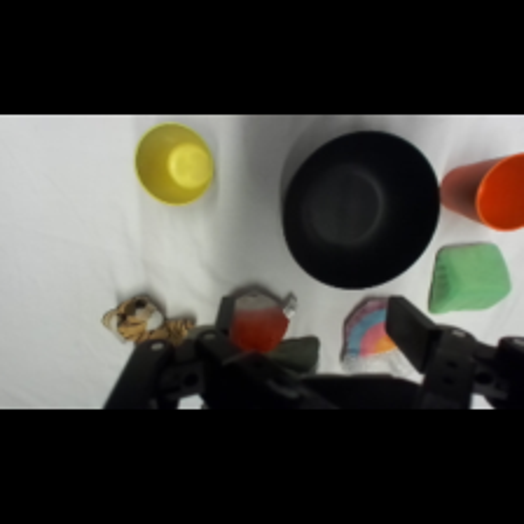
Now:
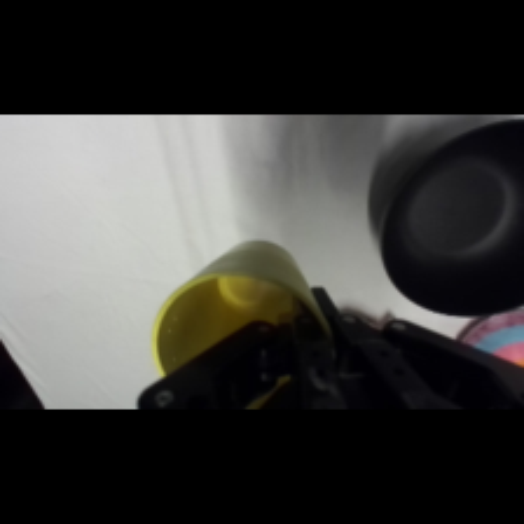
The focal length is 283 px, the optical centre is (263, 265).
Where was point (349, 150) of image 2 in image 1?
[266, 143]
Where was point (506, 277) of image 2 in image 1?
[376, 262]
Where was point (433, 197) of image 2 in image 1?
[328, 193]
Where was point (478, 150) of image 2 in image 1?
[358, 158]
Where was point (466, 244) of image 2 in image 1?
[351, 236]
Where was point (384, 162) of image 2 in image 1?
[293, 158]
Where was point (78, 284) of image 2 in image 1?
out of view
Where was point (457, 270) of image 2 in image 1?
[344, 256]
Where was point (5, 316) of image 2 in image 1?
out of view
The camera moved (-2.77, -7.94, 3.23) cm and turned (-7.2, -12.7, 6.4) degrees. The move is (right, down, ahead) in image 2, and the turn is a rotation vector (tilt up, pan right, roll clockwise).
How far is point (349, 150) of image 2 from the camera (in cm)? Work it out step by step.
Same point in image 1: (266, 143)
Lens distortion: small
Without the rotation = (266, 143) rotated by (7.2, 12.7, -6.4) degrees = (315, 91)
Parallax in y = 91 - 150 = -59 px
Pixels from centre = 91 - 265 = -174 px
Depth = (focal length × move down - pixels from centre × move ahead) / parallax = (283 × (-7.94) - (-174) × 3.23) / (-59) = (-2247.02 - (-562.02)) / (-59) = -1685 / (-59) = 28.6 cm
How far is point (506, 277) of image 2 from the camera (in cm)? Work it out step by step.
Same point in image 1: (376, 262)
Lens distortion: small
Without the rotation = (376, 262) rotated by (7.2, 12.7, -6.4) degrees = (456, 205)
Parallax in y = 205 - 277 = -72 px
Pixels from centre = 205 - 265 = -60 px
Depth = (focal length × move down - pixels from centre × move ahead) / parallax = (283 × (-7.94) - (-60) × 3.23) / (-72) = (-2247.02 - (-193.8)) / (-72) = -2053.22 / (-72) = 28.5 cm
